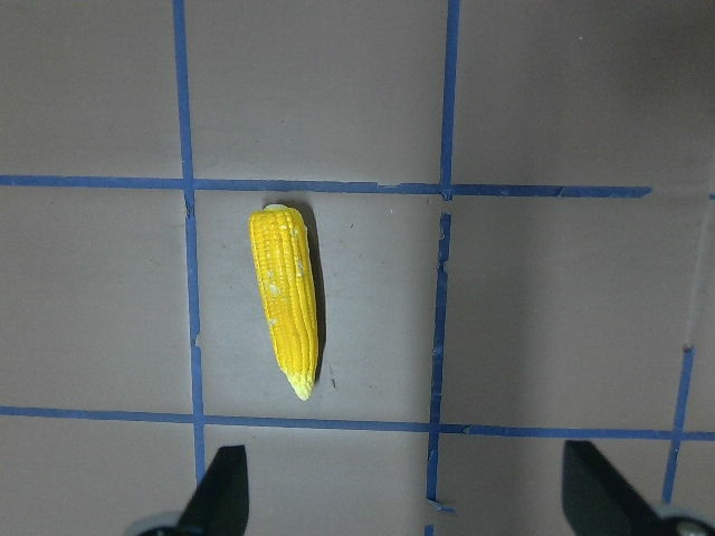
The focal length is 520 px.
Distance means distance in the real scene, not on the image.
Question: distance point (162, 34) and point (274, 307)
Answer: Best guess: 10 inches.

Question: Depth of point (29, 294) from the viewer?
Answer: Its depth is about 20 inches.

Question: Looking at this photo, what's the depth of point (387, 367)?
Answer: Estimated at 20 inches.

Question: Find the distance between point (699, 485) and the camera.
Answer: Approximately 21 inches.

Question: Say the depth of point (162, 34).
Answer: About 18 inches from the camera.

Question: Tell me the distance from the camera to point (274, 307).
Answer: Estimated at 18 inches.

